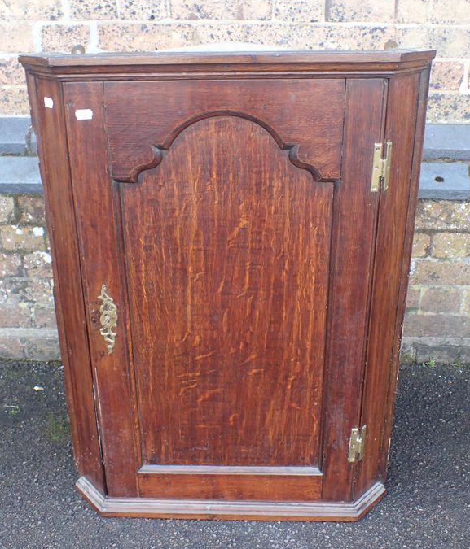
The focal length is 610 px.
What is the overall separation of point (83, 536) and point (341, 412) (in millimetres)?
1024

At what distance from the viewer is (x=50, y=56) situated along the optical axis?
1.64 metres

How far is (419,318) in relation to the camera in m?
3.21

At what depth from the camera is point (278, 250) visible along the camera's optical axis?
1844mm

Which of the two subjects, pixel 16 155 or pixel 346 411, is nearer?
pixel 346 411

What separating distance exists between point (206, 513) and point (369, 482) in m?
0.61

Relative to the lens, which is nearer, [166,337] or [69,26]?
[166,337]

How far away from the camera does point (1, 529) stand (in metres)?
2.20

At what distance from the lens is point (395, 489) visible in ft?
7.81

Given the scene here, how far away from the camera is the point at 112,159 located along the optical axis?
173 cm

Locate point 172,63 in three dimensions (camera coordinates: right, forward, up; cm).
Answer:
(-16, 160, 55)

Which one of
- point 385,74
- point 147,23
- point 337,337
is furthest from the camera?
point 147,23

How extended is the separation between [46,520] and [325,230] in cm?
149

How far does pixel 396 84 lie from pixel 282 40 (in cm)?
121

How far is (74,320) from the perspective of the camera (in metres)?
2.00

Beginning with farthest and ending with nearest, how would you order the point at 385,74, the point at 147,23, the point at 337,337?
the point at 147,23 → the point at 337,337 → the point at 385,74

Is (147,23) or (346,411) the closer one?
(346,411)

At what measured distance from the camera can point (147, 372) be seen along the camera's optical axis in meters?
2.03

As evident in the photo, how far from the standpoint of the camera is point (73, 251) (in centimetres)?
188

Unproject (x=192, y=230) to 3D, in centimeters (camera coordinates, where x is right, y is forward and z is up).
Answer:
(-13, 182, 13)

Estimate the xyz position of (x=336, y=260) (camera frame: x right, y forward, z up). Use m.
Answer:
(0.31, 1.85, 0.04)

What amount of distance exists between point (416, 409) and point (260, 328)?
1.33 meters

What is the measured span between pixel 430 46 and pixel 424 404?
1668 mm
